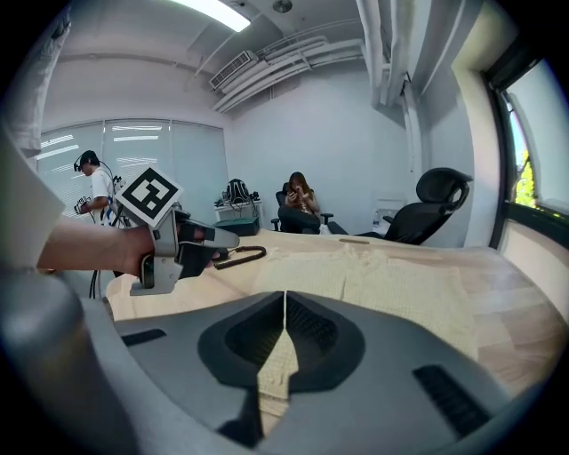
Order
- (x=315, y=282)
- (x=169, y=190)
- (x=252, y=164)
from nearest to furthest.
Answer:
(x=169, y=190)
(x=315, y=282)
(x=252, y=164)

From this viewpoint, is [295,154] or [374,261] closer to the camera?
[374,261]

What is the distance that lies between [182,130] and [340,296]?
2831mm

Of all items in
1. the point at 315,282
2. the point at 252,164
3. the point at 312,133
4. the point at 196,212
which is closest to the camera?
the point at 315,282

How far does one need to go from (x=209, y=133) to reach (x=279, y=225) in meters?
2.275

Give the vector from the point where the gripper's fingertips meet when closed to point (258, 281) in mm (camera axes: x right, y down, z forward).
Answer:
(-60, 89, 212)

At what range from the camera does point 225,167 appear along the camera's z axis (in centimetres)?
240.2

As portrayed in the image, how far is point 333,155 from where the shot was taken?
5.215 feet

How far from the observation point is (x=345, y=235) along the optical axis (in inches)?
21.64

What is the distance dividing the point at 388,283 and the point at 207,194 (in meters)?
2.562

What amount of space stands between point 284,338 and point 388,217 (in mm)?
1256

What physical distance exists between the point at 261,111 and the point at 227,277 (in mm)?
2659

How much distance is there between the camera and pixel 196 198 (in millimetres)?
1983

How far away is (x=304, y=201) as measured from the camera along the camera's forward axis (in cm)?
146.3

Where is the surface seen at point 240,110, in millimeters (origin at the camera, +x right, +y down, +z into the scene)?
(-877, -2275, 2107)

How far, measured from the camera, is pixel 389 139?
119.6 cm

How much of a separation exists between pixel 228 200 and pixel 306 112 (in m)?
1.773

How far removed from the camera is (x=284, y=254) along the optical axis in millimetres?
442

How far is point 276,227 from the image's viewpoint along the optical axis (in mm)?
1358

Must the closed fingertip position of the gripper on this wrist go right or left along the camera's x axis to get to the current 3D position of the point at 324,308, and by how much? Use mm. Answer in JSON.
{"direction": "right", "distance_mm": 32}

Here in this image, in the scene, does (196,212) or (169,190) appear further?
(196,212)

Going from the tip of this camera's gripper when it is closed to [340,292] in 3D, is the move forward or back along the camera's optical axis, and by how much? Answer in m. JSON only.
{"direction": "forward", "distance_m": 0.146}

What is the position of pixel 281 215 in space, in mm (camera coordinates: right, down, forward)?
(-28, -82, 1154)

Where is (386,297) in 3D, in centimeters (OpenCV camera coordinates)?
(20.5, 14.7, 21.2)

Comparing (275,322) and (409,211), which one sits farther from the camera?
(409,211)

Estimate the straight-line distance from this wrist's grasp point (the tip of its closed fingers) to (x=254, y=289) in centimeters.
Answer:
21.8

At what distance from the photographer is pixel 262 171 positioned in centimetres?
217.2
